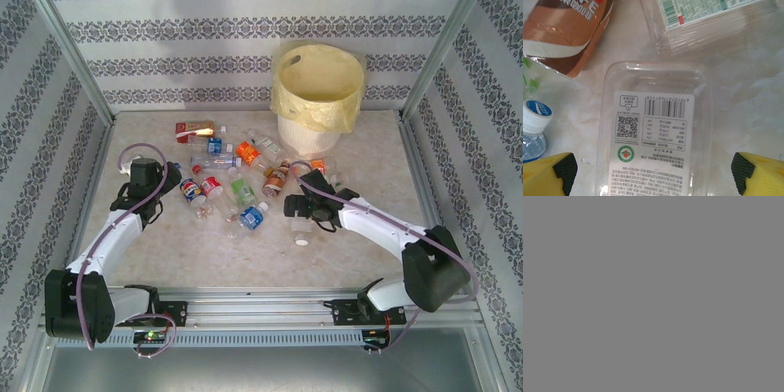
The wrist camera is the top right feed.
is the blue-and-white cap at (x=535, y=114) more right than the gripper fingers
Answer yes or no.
no
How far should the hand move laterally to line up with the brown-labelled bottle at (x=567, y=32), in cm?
left by 7.4 centimetres
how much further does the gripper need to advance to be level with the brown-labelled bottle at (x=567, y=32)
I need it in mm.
81 millimetres
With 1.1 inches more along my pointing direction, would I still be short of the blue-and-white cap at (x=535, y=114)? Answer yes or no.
yes
